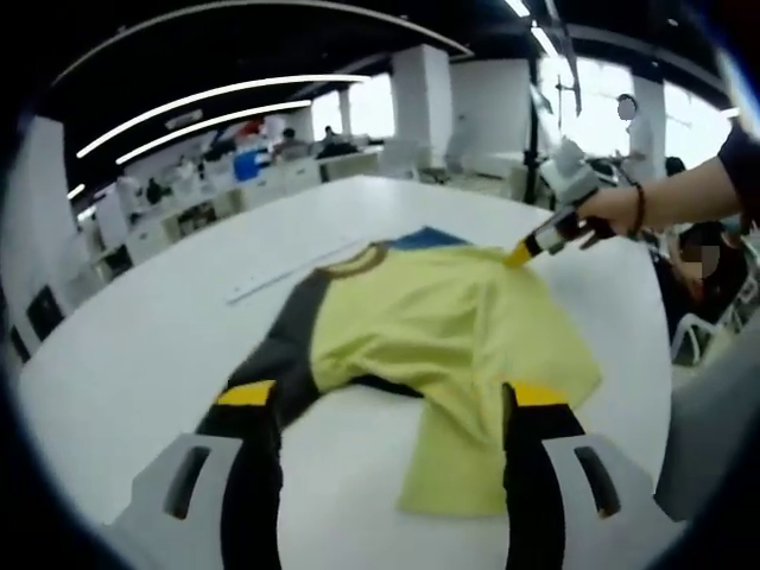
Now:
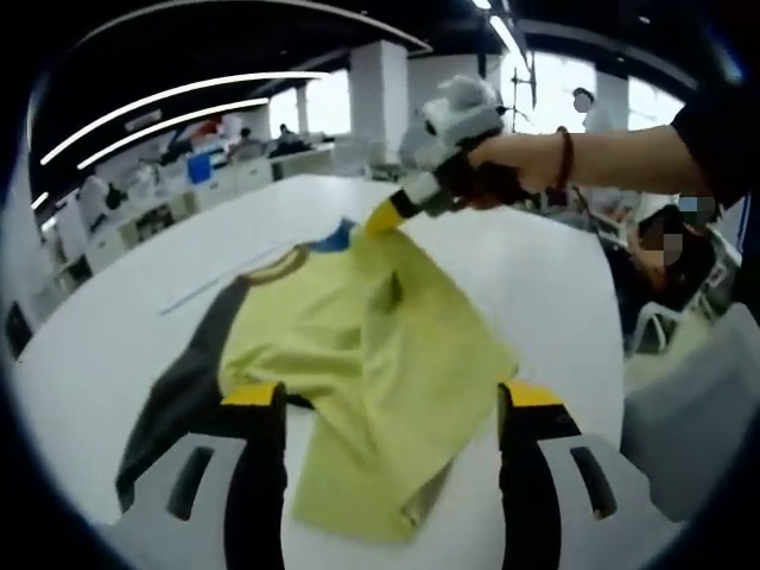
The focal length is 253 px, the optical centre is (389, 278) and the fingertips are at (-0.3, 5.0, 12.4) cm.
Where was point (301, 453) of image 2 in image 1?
[409, 437]
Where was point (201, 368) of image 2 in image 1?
[286, 359]
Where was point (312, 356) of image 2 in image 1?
[422, 346]
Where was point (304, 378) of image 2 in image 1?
[412, 366]
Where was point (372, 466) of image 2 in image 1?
[484, 445]
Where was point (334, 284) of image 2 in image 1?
[422, 280]
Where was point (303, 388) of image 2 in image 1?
[410, 377]
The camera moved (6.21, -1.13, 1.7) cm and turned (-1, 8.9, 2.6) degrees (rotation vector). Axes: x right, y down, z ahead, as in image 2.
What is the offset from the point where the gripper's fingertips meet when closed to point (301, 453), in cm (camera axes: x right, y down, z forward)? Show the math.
Same point in image 1: (409, 437)
Lens distortion: too large to triangulate
Depth by eye ≈ 15.0 cm
Right of the camera ≈ -6.8 cm
Down from the camera ≈ 13.3 cm
Offset = (right, down, depth) − fingertips = (-6.8, 13.3, 15.0) − (-0.3, 5.0, 12.4) = (-6.5, 8.3, 2.6) cm
Between the fingers? no
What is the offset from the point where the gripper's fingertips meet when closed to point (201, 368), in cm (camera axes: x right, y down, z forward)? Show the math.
Same point in image 1: (286, 359)
Lens distortion: too large to triangulate
Depth by eye ≈ 19.3 cm
Right of the camera ≈ -19.3 cm
Down from the camera ≈ 9.2 cm
Offset = (right, down, depth) − fingertips = (-19.3, 9.2, 19.3) − (-0.3, 5.0, 12.4) = (-19.0, 4.2, 6.9) cm
Between the fingers? no
